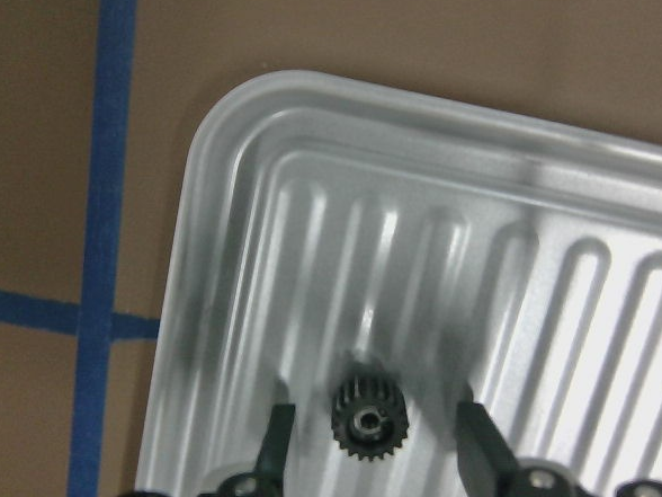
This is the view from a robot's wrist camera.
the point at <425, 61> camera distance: 138 millimetres.
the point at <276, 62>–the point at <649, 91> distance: 99 millimetres.
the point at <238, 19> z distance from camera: 139 millimetres.
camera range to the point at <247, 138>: 141 millimetres.
